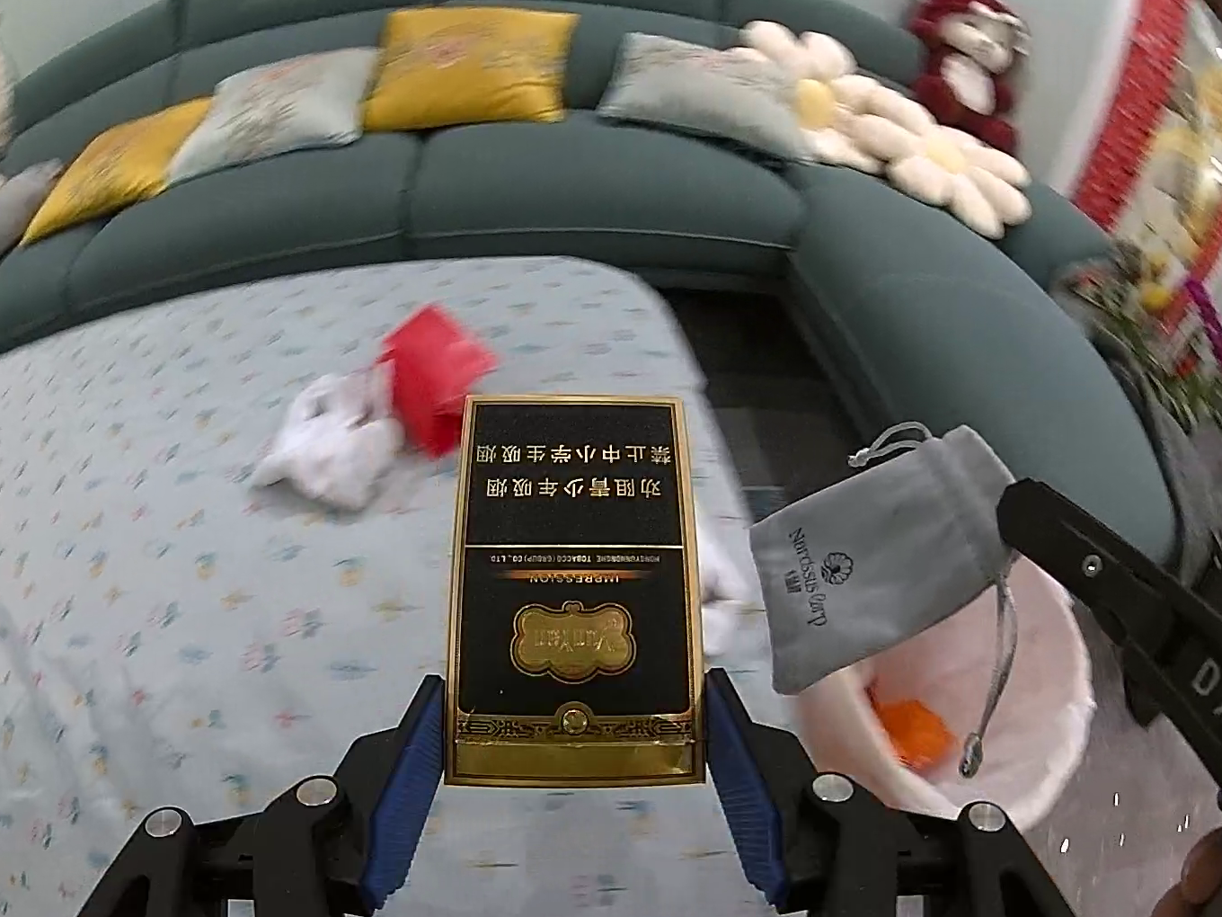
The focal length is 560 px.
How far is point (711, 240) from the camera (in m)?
0.843
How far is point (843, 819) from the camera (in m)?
0.066
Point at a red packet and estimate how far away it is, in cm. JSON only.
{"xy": [436, 358], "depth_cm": 32.6}
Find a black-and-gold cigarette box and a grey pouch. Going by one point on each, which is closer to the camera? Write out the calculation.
Black-and-gold cigarette box: at (576, 662), depth ≈ 11.3 cm
Grey pouch: at (885, 552), depth ≈ 15.7 cm
Compare the depths: 11.3 < 15.7
Closer to the camera: black-and-gold cigarette box
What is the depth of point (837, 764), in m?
0.245
